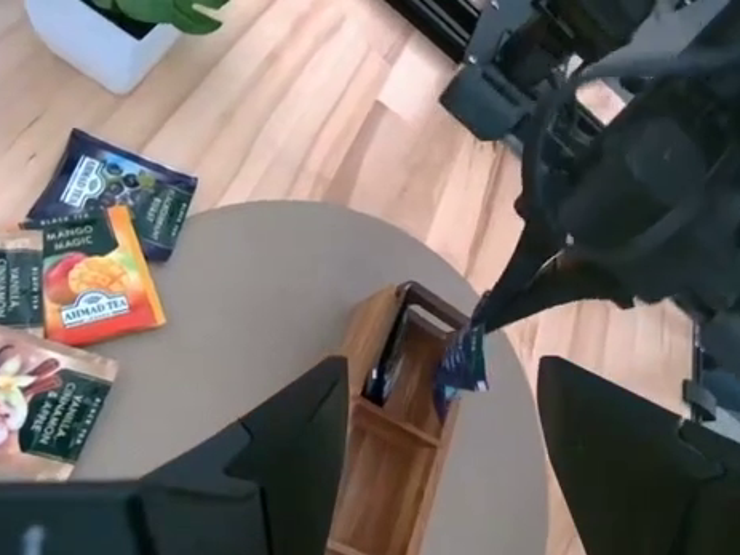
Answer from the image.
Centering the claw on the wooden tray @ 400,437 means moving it 1.0 cm to the left and 15.1 cm down.
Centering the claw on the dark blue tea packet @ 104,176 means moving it 18.8 cm to the left and 1.5 cm up.
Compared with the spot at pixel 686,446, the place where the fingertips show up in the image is higher.
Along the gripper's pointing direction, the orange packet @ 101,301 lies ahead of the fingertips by 17.2 cm.
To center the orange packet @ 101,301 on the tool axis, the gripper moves 17.7 cm to the left and 4.8 cm down.
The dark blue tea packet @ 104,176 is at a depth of 30.9 cm.
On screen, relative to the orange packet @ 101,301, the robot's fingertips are lower.
